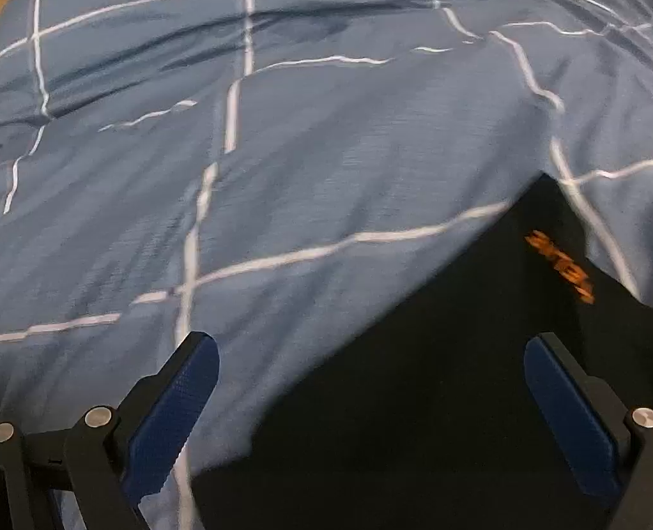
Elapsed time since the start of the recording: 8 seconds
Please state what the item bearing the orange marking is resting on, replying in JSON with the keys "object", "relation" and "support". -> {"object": "black cloth", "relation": "on", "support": "blue fabric with white lines"}
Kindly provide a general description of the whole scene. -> The photo shows a greyish-blue fabric with white lines forming a checked pattern, spread across most of the view. A black piece of cloth with a small orange marking lies on it towards the lower right. Two dark gripper fingers with blue pads extend into view from the lower left and lower right.
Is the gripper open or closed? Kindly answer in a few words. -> The gripper is open.
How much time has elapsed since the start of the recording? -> The elapsed time is 8 seconds.
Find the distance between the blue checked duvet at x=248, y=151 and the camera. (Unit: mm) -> Roughly 324 mm.
